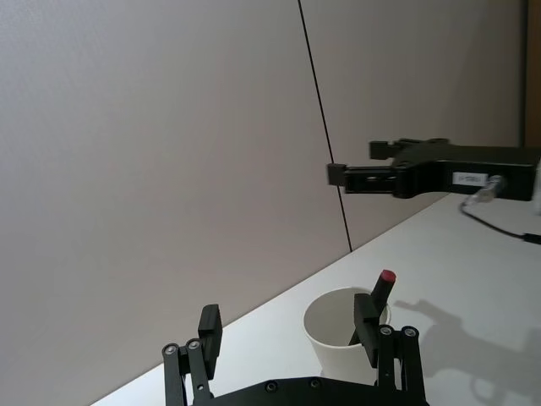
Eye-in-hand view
The spot at pixel <84, 87> and the spot at pixel <150, 234> differ in depth, and the closer of them is the spot at pixel <84, 87>.
In this image, the depth of the spot at pixel <249, 145> is roughly 0.510 m.
From the lens, the spot at pixel <522, 230> is about 0.601 m away.
